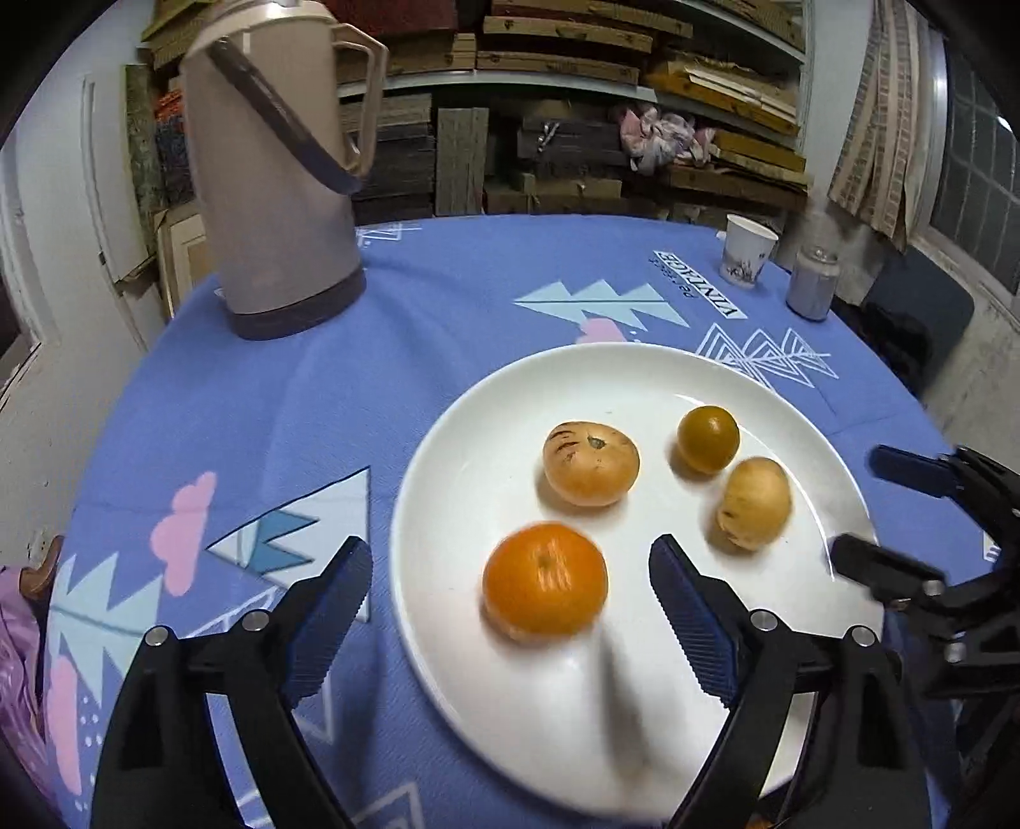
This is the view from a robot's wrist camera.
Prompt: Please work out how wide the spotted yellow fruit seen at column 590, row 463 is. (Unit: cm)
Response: Approximately 5 centimetres.

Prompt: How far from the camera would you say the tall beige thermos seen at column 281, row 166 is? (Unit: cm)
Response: Its depth is about 21 centimetres.

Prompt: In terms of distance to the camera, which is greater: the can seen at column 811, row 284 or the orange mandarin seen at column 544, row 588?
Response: The can lies farther out.

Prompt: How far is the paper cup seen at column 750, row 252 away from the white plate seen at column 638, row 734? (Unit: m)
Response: Around 0.51 metres, point to point.

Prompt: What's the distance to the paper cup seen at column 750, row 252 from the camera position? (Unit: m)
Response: About 0.39 metres from the camera.

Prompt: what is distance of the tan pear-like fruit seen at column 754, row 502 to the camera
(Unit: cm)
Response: Close to 16 centimetres.

